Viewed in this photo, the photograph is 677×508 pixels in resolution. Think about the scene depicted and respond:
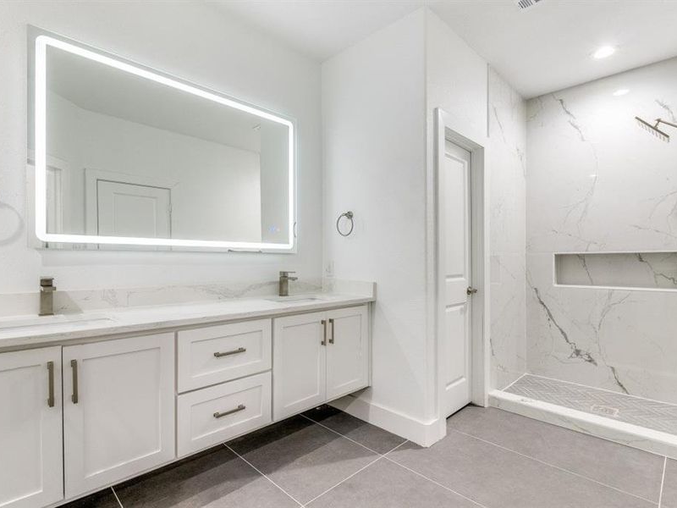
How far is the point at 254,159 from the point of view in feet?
8.11

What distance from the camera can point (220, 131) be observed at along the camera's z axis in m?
2.31

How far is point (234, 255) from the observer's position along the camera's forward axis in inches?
92.6

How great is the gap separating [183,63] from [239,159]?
2.06 feet

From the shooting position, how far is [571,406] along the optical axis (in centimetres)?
259

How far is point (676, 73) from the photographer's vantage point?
2.70 meters

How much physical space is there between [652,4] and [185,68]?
2.88 metres

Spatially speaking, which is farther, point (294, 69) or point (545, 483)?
point (294, 69)

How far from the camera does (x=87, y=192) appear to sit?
71.1 inches

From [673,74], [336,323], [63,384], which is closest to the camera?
[63,384]

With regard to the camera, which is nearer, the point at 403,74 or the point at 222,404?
the point at 222,404

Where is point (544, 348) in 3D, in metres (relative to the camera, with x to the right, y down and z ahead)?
(1.96, 0.89, 3.30)

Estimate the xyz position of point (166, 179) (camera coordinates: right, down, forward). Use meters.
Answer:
(-1.00, -0.43, 2.07)

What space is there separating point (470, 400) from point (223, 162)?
8.44 feet

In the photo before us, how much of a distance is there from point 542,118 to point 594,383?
2.48 meters

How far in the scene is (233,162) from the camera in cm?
237

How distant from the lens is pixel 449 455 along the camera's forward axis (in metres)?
2.05

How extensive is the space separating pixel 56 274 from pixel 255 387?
3.60 ft

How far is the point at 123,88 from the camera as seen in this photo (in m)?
1.93

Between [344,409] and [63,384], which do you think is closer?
[63,384]

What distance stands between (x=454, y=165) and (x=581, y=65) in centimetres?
142

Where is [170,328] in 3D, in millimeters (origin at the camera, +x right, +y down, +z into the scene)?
(-745, 328, 1576)

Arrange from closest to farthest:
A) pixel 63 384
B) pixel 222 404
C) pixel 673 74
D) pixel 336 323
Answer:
1. pixel 63 384
2. pixel 222 404
3. pixel 336 323
4. pixel 673 74
